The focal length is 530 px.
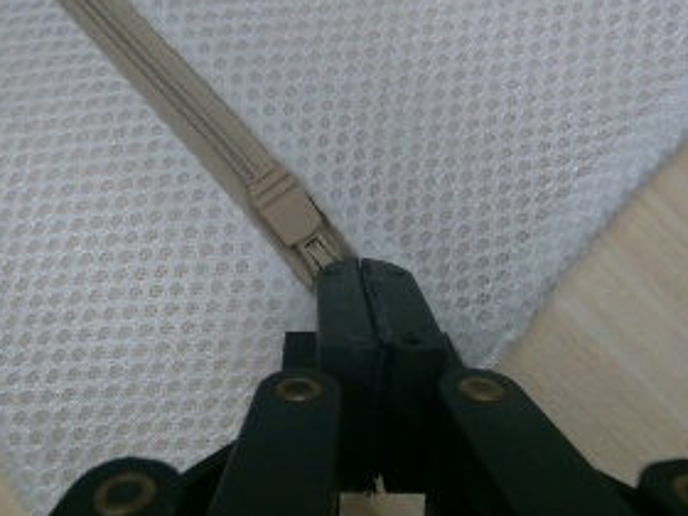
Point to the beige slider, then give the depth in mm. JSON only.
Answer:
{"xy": [283, 205], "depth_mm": 111}

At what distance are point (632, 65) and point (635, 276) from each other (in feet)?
0.17

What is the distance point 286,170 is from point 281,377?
0.07 meters

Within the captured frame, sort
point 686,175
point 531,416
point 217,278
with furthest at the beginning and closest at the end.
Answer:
point 686,175 > point 217,278 > point 531,416

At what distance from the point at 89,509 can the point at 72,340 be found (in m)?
0.06

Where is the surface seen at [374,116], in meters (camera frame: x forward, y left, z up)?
(0.127, -0.007, 0.033)

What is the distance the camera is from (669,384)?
4.63 inches

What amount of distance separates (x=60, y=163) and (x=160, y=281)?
0.143 ft

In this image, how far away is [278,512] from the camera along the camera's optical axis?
0.155 feet

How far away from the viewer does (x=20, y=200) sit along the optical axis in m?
0.11

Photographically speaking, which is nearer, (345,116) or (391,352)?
(391,352)

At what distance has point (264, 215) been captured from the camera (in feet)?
0.37

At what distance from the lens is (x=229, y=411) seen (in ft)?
0.33

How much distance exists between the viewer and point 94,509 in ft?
0.16

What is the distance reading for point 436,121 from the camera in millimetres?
127

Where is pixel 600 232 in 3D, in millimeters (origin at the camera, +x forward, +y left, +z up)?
(124, -58, 6)

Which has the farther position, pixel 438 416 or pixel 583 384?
pixel 583 384

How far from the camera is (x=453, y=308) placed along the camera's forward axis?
0.352ft
